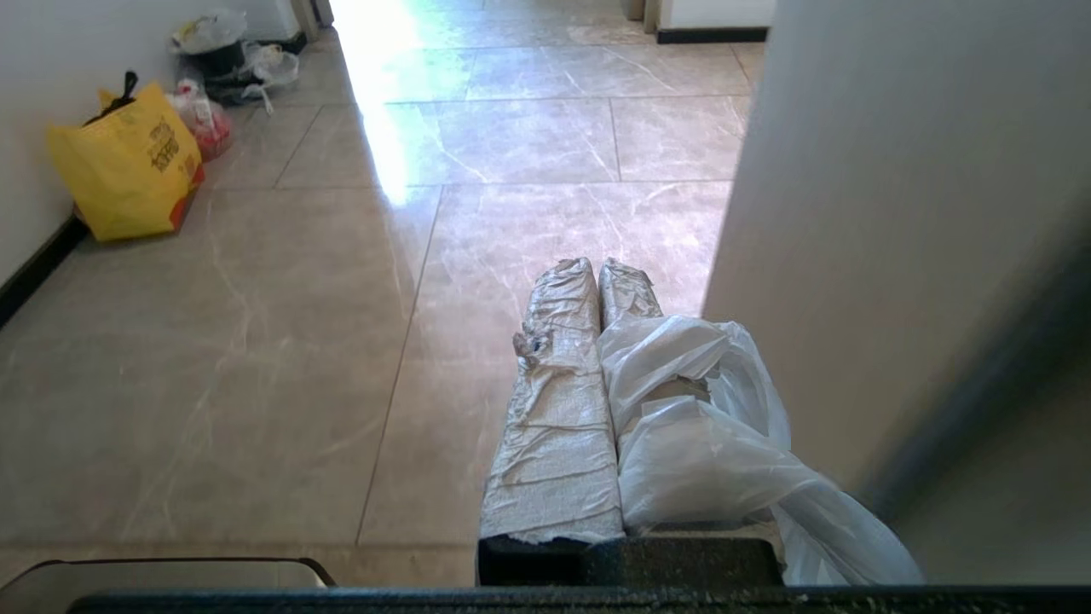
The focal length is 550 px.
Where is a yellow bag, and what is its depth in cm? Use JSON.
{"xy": [126, 159], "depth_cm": 108.4}
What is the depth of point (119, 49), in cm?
132.4
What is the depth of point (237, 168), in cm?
137.4
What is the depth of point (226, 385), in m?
0.920
